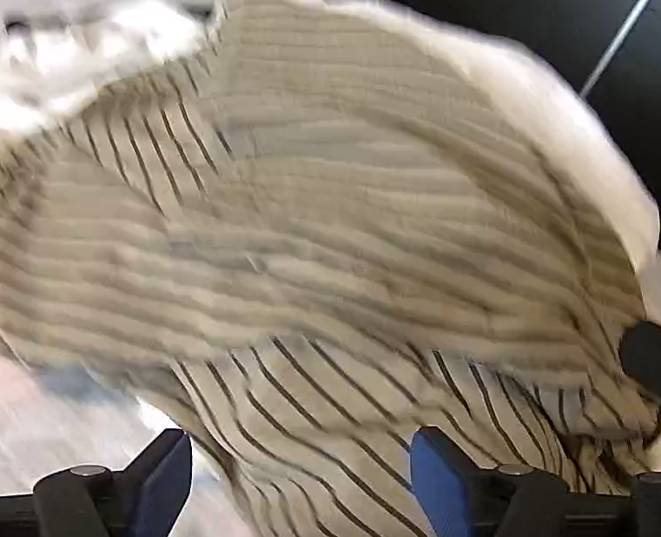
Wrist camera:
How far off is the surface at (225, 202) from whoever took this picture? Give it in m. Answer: 0.276 m.
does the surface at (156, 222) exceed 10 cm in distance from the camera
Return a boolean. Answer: True
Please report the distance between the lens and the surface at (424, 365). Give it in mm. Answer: 261 mm.
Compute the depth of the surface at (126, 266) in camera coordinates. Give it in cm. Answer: 28.6 cm.
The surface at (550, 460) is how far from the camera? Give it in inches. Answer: 11.0 in.
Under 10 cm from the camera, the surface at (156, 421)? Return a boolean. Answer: False
